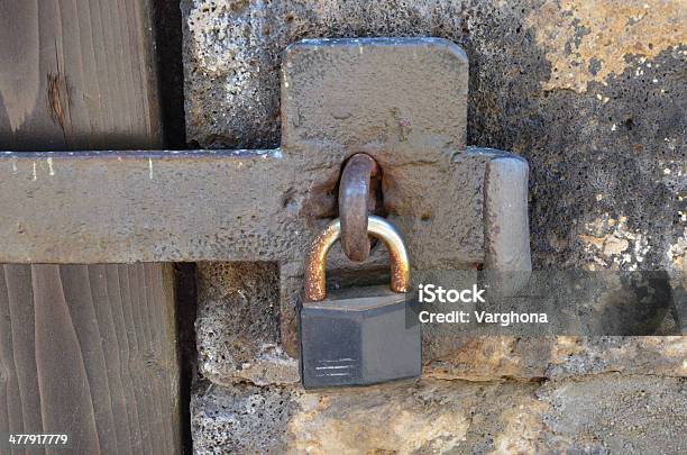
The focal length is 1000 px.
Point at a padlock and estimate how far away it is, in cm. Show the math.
Position in the image: (357, 319)
Endpoints: (355, 384), (371, 216)
Size in the image = √((371 − 355)² + (384 − 216)²) = 169 px
Real size ≈ 7.2 cm
Distance from the camera = focal length × real size ÷ size in the image = 1000 × 7.2 ÷ 169 = 42.6 cm
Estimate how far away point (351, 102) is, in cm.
44.1
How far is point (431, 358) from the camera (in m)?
0.484
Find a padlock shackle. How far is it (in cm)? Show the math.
Position in the image: (333, 236)
Endpoints: (305, 266), (404, 247)
Size in the image = √((404 − 305)² + (266 − 247)²) = 101 px
Real size ≈ 4.3 cm
Distance from the camera = focal length × real size ÷ size in the image = 1000 × 4.3 ÷ 101 = 42.6 cm
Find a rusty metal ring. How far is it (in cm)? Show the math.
Position in the image: (356, 206)
Endpoints: (353, 260), (358, 153)
Size in the image = √((358 − 353)² + (260 − 153)²) = 107 px
Real size ≈ 4.4 cm
Distance from the camera = focal length × real size ÷ size in the image = 1000 × 4.4 ÷ 107 = 41.1 cm
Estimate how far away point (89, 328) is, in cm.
49.4
